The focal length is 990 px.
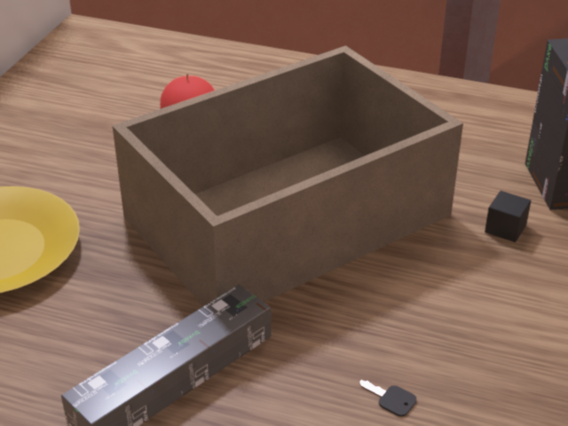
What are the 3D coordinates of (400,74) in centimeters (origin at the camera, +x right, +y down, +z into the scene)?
(15.7, -18.7, 133.7)

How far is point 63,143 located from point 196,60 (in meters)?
0.25

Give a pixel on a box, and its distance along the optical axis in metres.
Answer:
[170,363], 0.866 metres

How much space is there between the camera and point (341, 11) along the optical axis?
3.39m

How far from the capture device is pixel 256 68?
134.8 centimetres

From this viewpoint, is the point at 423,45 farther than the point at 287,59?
Yes

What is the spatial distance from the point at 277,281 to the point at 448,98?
43.7cm

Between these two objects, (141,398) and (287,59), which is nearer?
(141,398)

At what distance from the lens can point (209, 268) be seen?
93.2 cm

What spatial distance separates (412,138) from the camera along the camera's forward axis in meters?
1.00

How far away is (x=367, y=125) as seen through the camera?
1152mm

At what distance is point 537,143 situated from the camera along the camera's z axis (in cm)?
112.3

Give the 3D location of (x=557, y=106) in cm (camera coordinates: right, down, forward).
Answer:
(29.1, -11.4, 105.4)

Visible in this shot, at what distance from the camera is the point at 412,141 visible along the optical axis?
3.262 ft

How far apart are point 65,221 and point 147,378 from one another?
0.897ft

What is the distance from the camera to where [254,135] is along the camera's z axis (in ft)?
3.69

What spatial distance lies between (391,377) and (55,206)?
0.42m

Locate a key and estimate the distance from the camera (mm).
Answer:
(393,398), 882 mm
